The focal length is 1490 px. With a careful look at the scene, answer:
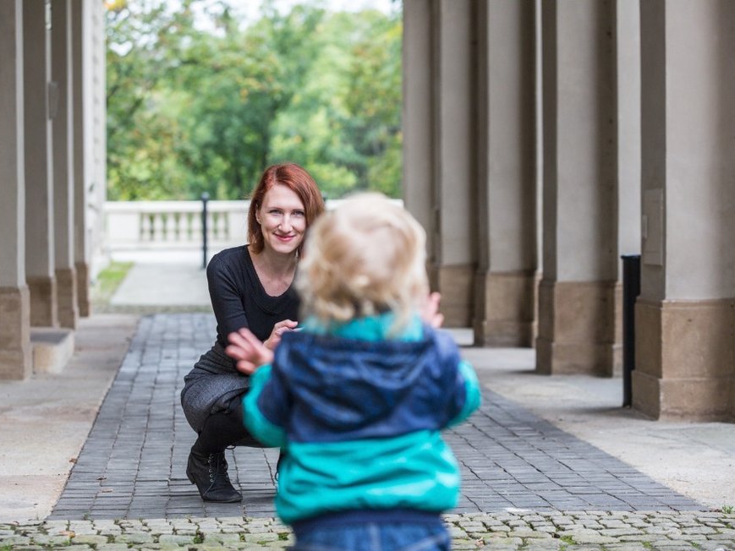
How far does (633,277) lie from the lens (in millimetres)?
10361

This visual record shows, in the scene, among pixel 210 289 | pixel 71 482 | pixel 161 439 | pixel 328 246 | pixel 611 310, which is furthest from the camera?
pixel 611 310

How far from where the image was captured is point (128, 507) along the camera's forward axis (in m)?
6.58

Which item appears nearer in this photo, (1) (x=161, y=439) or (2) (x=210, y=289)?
(2) (x=210, y=289)

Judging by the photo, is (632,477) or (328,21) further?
(328,21)

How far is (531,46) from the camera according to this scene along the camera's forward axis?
610 inches

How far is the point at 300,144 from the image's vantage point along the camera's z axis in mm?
61591

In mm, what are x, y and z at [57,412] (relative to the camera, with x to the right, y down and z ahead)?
(-2110, 934, 10100)

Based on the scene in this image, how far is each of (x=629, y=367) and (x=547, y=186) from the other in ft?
10.6

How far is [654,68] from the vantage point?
9.82 meters

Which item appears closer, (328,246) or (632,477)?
(328,246)

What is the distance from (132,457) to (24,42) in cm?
882

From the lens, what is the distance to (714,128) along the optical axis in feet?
31.4

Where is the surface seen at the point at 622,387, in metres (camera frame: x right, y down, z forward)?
(1.94, 0.85, 11.31)

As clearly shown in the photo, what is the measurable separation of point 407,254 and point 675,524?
3539mm

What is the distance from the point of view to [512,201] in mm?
15775

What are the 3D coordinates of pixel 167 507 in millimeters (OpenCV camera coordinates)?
(-886, 1026, 6566)

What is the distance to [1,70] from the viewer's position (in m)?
12.3

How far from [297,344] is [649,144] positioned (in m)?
7.05

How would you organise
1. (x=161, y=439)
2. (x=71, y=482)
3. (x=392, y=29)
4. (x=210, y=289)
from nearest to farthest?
(x=210, y=289) → (x=71, y=482) → (x=161, y=439) → (x=392, y=29)

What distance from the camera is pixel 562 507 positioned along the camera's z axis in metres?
6.61

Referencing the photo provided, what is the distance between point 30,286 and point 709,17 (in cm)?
889

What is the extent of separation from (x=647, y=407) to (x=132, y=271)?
71.3 feet
